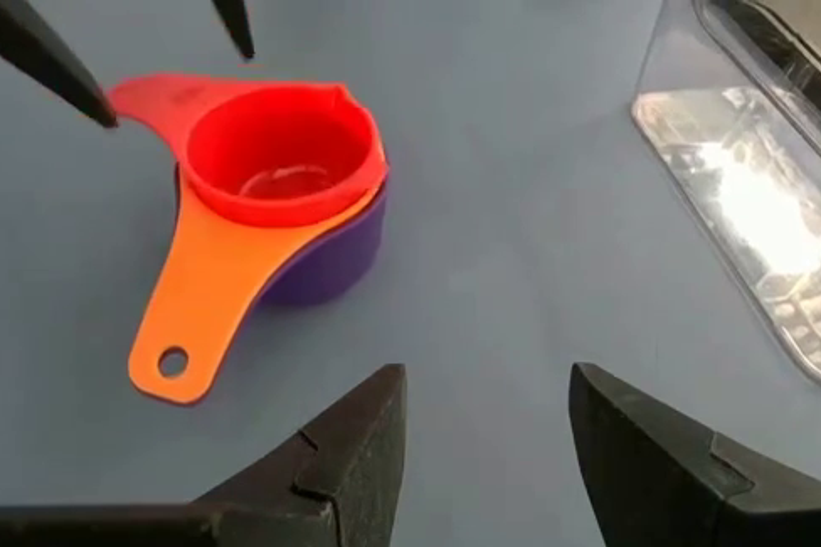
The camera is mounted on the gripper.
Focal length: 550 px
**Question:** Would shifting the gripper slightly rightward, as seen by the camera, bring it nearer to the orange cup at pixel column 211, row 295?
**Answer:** No

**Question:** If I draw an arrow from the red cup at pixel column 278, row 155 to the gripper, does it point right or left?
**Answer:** Right

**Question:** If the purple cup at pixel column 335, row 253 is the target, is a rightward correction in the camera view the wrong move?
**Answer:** Yes

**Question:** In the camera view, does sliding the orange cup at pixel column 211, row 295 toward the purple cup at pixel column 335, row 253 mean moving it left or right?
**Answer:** Right

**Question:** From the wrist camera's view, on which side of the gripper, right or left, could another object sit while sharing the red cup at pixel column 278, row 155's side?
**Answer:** Left

